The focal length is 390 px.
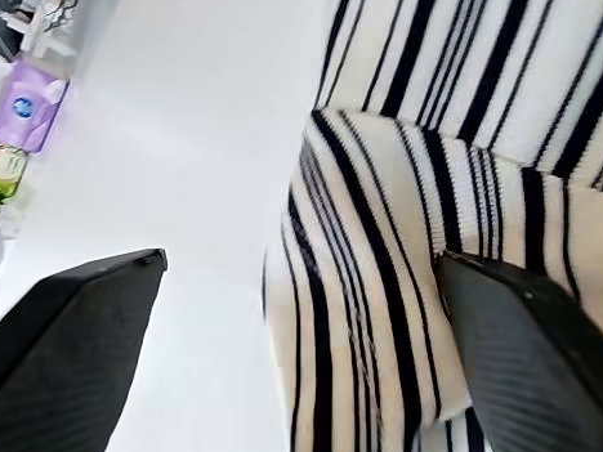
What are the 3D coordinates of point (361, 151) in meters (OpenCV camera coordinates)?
(0.018, -0.022, 0.118)

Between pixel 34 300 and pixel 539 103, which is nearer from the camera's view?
pixel 34 300

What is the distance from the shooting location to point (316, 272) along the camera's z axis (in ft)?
0.364

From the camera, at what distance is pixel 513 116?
0.320 feet

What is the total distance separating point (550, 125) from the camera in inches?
3.60

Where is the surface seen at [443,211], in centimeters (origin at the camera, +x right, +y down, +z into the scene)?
(3.7, -0.4, 10.1)

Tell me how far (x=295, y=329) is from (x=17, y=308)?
0.066 meters

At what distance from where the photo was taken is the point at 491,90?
0.102 metres

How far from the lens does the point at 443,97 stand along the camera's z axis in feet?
0.364

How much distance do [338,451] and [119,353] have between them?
0.055 m

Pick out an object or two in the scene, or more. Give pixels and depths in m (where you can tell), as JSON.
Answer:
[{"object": "striped cloth", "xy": [518, 67], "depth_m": 0.098}, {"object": "purple packet", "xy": [27, 107]}]

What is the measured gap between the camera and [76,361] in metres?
0.065

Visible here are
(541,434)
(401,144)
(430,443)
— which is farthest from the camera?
(401,144)

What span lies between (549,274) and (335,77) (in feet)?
0.300

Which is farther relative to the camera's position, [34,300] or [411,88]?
[411,88]

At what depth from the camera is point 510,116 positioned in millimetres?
98

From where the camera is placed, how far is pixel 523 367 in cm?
6.2
